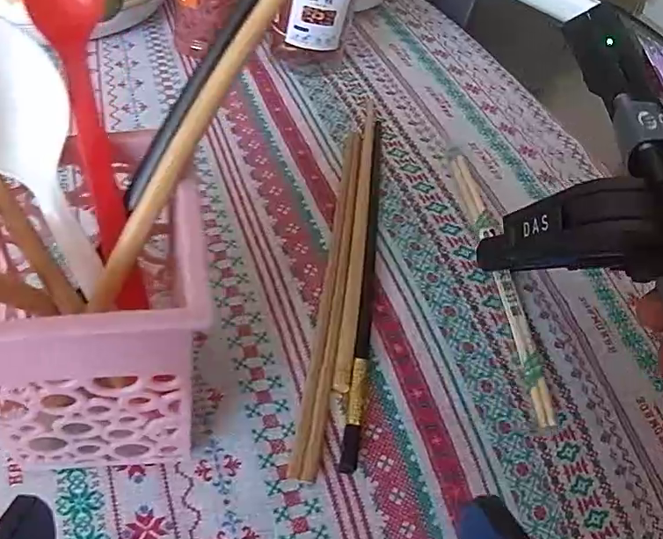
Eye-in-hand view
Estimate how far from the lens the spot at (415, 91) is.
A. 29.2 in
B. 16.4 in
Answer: B. 16.4 in
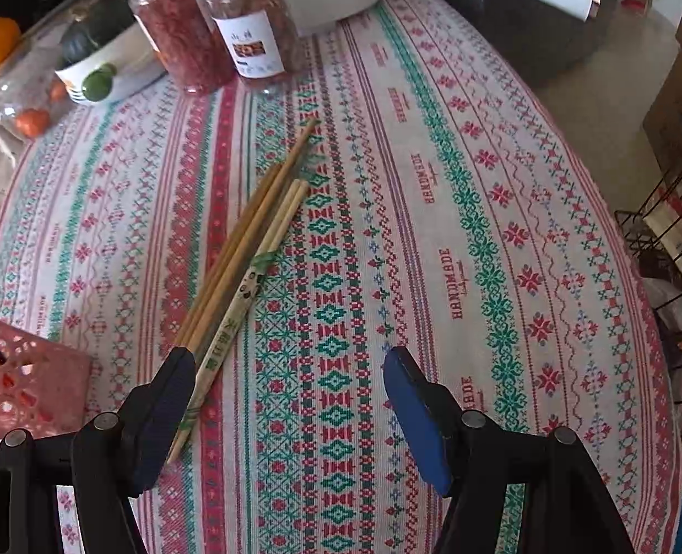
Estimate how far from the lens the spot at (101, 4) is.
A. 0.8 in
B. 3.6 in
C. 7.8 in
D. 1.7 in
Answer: C. 7.8 in
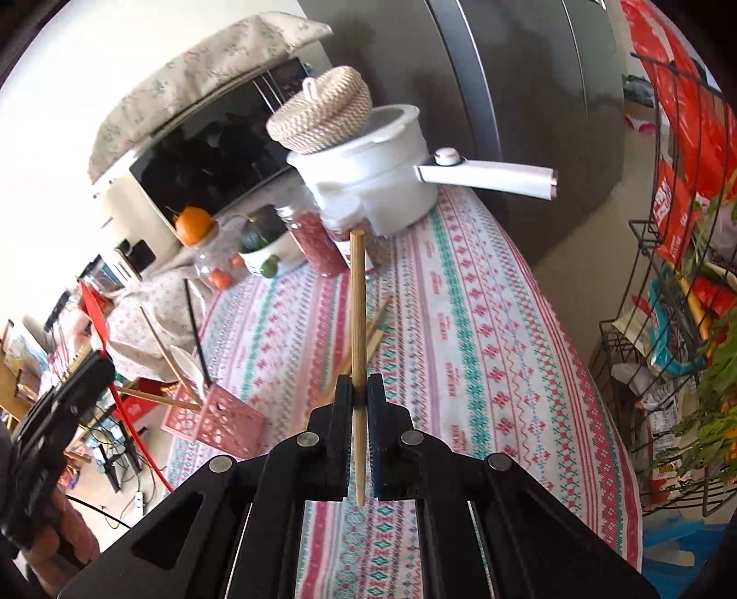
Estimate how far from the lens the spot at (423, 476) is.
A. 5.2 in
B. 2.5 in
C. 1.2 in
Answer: B. 2.5 in
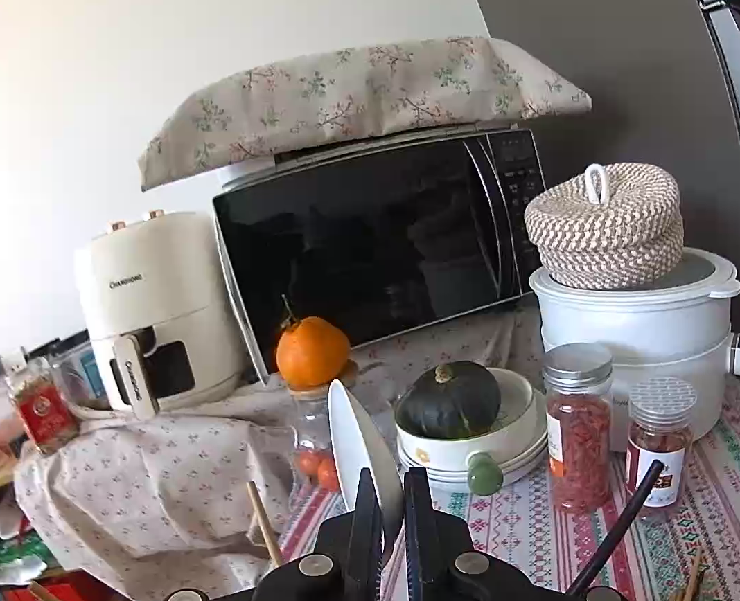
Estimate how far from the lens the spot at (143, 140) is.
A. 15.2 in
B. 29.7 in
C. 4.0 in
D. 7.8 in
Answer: B. 29.7 in
